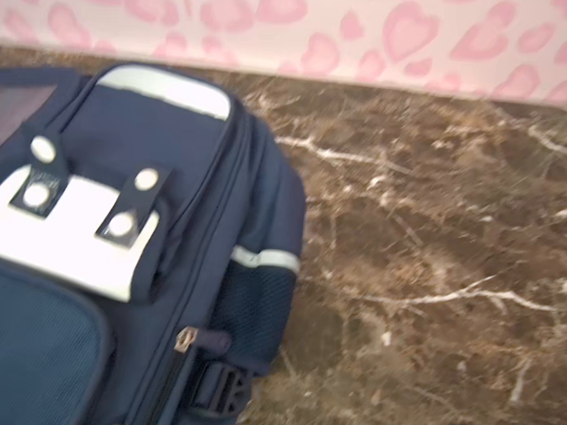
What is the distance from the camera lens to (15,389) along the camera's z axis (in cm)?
16.3

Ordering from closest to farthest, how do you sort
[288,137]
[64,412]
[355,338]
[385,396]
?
[64,412]
[385,396]
[355,338]
[288,137]

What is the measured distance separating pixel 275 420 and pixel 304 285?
11.2 centimetres

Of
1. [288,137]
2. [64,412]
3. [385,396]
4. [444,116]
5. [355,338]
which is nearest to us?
[64,412]

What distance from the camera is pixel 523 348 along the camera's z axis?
291 mm

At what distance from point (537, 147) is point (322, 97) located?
291 mm

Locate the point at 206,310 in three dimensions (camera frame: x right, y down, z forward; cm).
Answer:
(-5.3, 6.4, 22.2)

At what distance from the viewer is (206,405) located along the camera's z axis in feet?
0.661

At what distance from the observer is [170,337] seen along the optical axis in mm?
205

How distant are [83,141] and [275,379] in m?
0.229

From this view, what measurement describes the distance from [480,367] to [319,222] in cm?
19.4

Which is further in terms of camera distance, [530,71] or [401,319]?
[530,71]

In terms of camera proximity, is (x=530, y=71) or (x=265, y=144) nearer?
(x=265, y=144)

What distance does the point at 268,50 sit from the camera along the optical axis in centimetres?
50.3

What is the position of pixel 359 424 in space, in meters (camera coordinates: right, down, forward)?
(0.061, 0.161, 0.252)

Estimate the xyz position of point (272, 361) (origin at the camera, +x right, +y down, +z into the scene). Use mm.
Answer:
(-9, 122, 275)

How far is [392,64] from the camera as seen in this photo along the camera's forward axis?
1.641 ft

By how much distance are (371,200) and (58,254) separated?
0.977 ft

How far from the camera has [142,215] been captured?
8.35 inches

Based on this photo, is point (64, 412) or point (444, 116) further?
point (444, 116)

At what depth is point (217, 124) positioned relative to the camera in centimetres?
27.4

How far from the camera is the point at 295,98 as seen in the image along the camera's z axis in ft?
1.515

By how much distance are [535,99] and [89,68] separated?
672 millimetres
